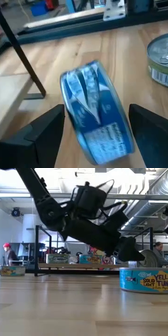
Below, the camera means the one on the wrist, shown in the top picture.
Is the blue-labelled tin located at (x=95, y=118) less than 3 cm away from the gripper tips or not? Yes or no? yes
